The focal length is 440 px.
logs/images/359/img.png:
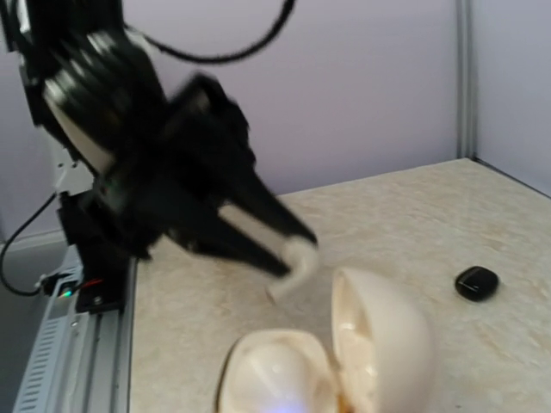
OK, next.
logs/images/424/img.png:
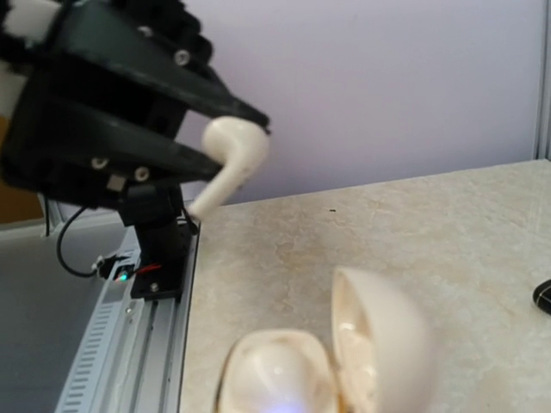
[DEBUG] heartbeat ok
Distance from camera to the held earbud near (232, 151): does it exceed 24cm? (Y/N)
N
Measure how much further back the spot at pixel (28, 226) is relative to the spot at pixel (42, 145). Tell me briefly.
The spot at pixel (28, 226) sits 67.6cm further back.
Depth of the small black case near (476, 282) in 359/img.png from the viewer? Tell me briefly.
Close to 48.7cm.
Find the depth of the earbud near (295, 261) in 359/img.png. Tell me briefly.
19.5cm.
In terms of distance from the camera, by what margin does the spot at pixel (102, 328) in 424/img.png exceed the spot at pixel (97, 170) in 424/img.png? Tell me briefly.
The spot at pixel (102, 328) in 424/img.png sits 32.4cm further back.
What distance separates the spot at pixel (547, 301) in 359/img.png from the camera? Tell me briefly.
Looks like 46.3cm.
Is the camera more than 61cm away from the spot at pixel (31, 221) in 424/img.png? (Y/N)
Y
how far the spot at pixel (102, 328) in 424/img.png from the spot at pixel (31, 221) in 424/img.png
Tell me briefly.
They're about 44.5cm apart.
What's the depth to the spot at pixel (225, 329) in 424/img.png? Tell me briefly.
It's roughly 48.9cm from the lens.
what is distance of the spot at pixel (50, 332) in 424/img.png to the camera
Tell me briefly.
I'd say 51.2cm.
